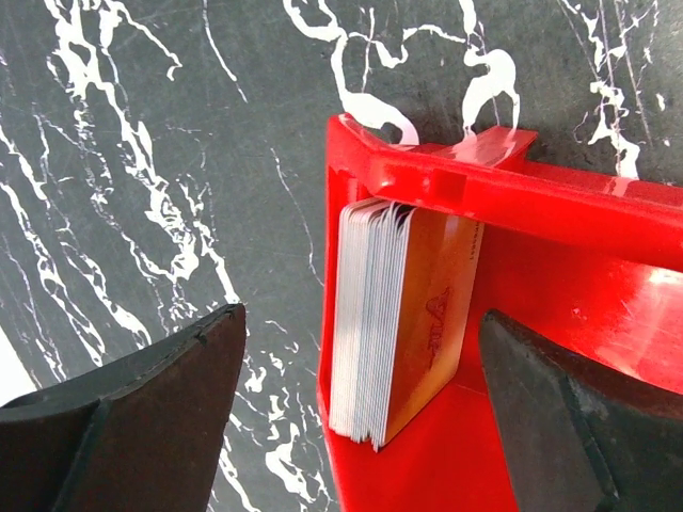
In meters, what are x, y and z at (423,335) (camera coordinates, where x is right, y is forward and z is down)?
(0.027, 0.149, 0.026)

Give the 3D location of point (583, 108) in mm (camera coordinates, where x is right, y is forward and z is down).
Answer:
(76, 141, -47)

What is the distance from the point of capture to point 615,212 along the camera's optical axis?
0.077 metres

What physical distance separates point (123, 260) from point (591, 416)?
27.6 centimetres

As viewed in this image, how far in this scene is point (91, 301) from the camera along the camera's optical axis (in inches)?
12.61

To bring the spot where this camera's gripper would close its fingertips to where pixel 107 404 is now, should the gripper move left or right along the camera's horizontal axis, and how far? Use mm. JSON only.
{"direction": "left", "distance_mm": 43}

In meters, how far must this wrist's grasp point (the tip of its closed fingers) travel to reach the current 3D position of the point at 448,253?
0.035

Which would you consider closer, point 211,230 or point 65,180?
point 211,230

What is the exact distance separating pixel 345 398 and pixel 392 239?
0.056m

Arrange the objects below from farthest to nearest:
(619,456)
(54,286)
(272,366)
(54,286), (272,366), (619,456)

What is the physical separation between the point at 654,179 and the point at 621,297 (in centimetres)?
4.1

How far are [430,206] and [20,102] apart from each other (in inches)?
11.40

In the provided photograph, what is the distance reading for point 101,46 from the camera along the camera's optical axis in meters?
0.234

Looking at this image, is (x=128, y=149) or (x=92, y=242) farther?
(x=92, y=242)

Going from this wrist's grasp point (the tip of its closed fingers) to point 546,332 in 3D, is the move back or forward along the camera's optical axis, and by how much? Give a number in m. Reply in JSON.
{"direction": "forward", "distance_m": 0.022}

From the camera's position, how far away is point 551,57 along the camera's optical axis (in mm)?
141

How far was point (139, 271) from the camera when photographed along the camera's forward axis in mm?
282

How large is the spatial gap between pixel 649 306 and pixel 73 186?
0.304 meters

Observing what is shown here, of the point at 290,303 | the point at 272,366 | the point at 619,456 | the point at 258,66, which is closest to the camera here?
the point at 619,456

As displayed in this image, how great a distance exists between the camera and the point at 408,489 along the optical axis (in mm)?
156

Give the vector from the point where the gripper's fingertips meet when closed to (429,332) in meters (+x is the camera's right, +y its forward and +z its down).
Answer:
(0.024, 0.005, 0.007)

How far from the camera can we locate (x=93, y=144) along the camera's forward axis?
26.3cm

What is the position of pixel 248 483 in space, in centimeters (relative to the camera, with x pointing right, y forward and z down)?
(-6.2, 30.8, 15.2)

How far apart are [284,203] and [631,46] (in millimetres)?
143

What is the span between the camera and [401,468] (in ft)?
0.525

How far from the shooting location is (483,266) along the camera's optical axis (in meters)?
0.174

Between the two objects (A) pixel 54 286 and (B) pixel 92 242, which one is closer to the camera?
(B) pixel 92 242
